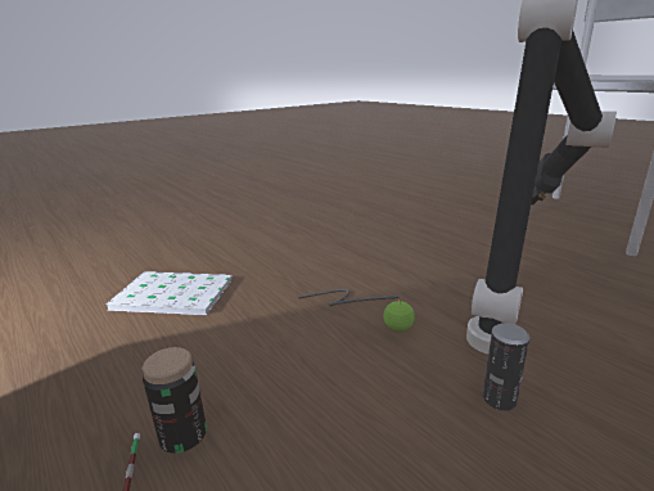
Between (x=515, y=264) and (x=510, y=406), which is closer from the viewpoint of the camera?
(x=510, y=406)

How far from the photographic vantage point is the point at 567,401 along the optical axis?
657mm

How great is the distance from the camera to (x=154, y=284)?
1036mm

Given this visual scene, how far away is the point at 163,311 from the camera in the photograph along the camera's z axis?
0.945 metres

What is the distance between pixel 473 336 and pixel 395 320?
0.494ft

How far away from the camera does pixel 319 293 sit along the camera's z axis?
38.95 inches

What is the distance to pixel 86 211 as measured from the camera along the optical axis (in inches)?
64.59

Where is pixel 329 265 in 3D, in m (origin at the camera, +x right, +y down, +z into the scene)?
(0.008, 0.056, 1.137)

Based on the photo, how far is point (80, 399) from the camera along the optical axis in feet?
2.326

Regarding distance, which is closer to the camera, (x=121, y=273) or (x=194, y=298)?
(x=194, y=298)

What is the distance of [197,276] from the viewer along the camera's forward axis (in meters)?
1.066

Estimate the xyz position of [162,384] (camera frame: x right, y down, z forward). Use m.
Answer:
(-0.215, 0.183, 0.552)

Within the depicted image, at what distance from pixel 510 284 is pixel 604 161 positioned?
194.4 cm

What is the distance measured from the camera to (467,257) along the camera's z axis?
1152 millimetres

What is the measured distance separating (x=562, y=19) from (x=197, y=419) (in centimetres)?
81.3

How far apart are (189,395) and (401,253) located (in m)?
0.759

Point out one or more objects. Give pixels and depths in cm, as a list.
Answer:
- can [505, 365]: 60.8 cm
- pencil [130, 465]: 57.8 cm
- book [171, 293]: 99.2 cm
- jar [174, 399]: 55.9 cm

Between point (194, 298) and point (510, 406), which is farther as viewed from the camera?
point (194, 298)
